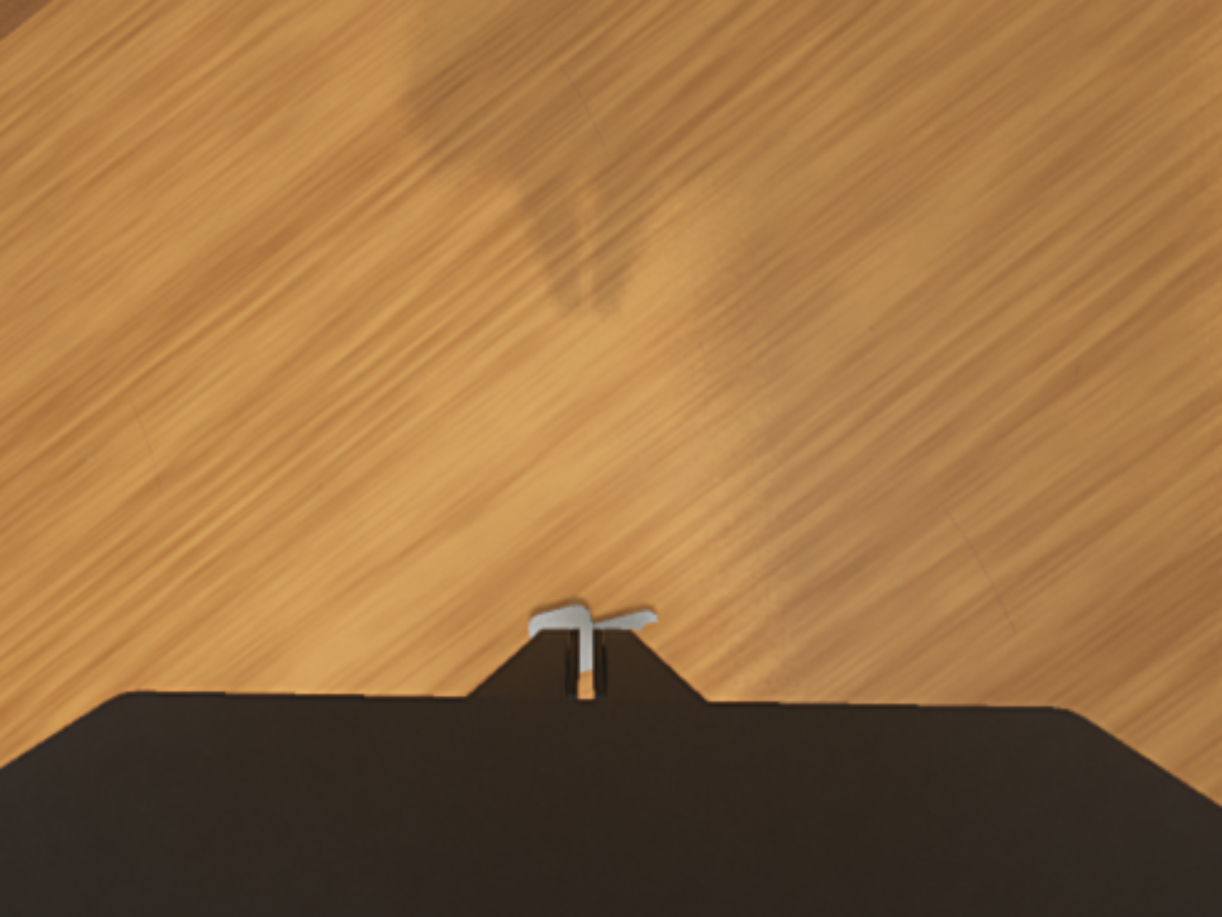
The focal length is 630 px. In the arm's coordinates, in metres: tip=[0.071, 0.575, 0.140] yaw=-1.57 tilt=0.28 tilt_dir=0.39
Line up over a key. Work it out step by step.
Key: pixel (586, 623)
Spot straight below the gripper: (614, 604)
Offset right in the picture ~ -0.011 m
Offset up in the picture ~ -0.008 m
Picture right, in the arm's axes = (cos(yaw), sin(yaw)) = (cos(-1.57), sin(-1.57)) = (0.001, -1.000)
Picture up, in the arm's axes = (-sin(yaw), cos(yaw)) = (1.000, 0.001)
Move = offset right * picture right + offset up * picture up = -0.011 * (0.001, -1.000) + (-0.008) * (1.000, 0.001) = (-0.008, 0.011) m
Goal = tip + move = (0.071, 0.575) + (-0.008, 0.011) = (0.063, 0.586) m
Distance to move = sqrt((-0.008)**2 + 0.011**2) = 0.014 m
Lined up before the move (within 0.02 m)? 0.014 < 0.02, so yes
